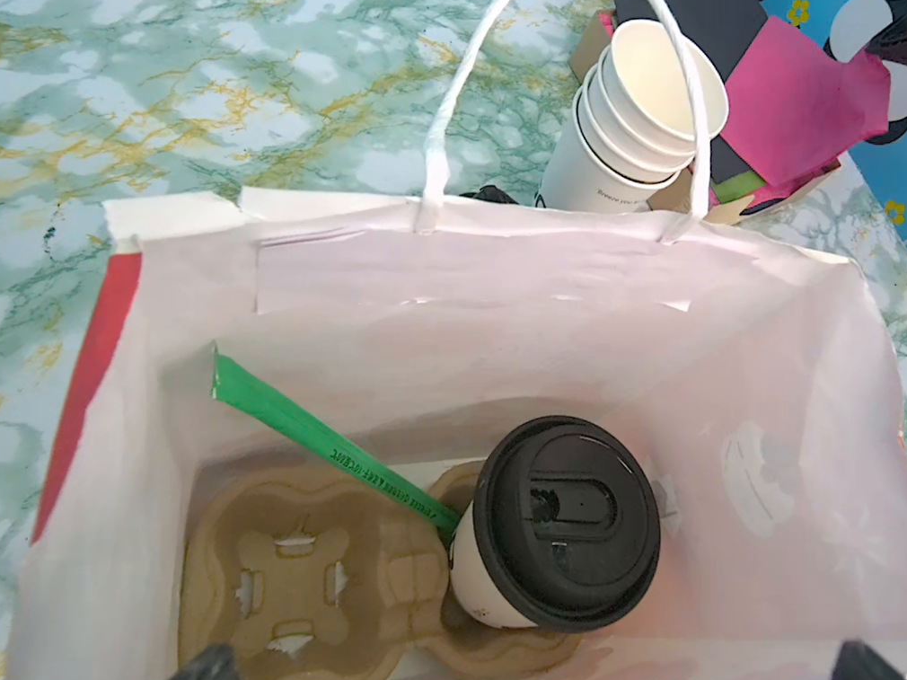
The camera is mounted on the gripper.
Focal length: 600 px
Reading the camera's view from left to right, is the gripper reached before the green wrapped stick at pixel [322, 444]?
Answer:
no
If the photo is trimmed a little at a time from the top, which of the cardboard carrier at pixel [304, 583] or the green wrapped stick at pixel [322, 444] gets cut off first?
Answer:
the green wrapped stick
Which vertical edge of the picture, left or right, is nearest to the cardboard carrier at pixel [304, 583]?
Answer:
left
